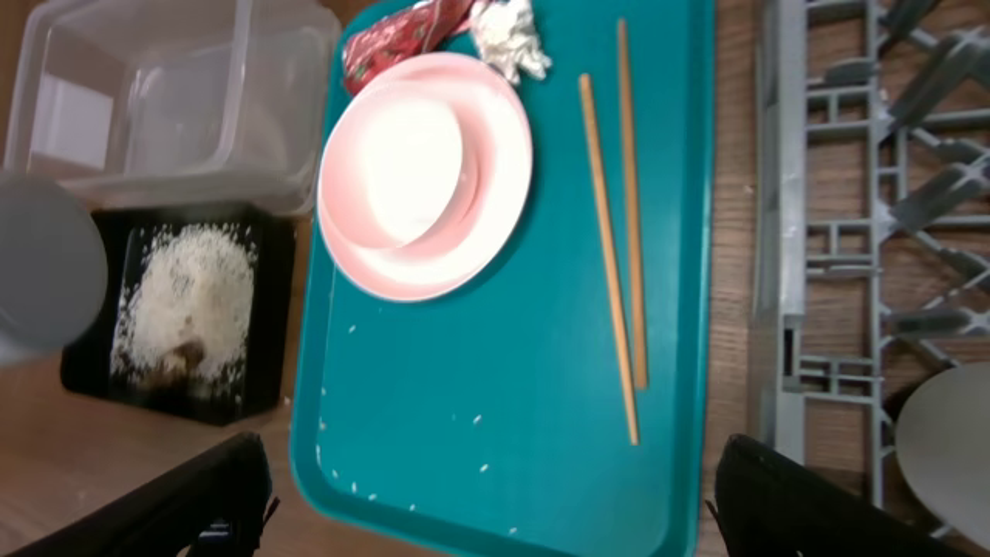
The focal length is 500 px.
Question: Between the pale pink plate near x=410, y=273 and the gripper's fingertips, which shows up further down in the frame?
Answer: the gripper's fingertips

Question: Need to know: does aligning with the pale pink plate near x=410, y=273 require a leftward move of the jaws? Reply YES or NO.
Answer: YES

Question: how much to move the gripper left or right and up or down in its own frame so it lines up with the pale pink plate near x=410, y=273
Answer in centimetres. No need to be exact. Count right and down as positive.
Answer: [-6, 8]

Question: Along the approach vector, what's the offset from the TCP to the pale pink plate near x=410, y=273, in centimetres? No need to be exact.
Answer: 27

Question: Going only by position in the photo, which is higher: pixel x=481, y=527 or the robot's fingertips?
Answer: the robot's fingertips

